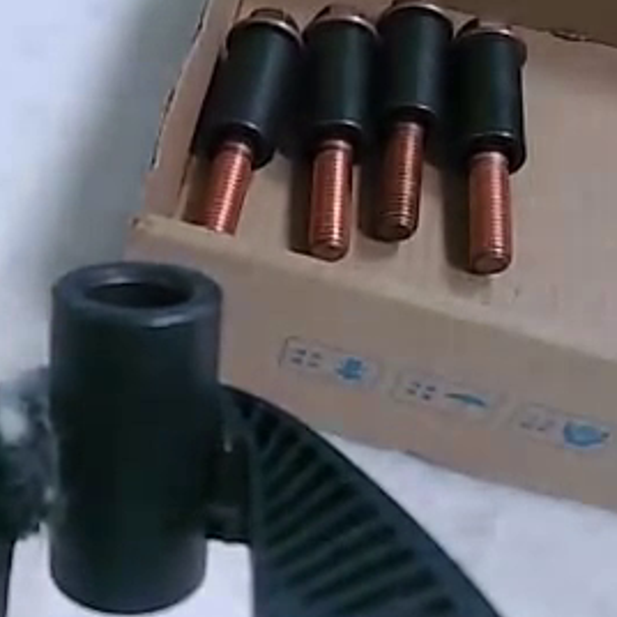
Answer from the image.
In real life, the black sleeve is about 1.7 inches long.
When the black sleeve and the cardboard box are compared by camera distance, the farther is the cardboard box.
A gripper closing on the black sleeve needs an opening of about 0.8 inches.
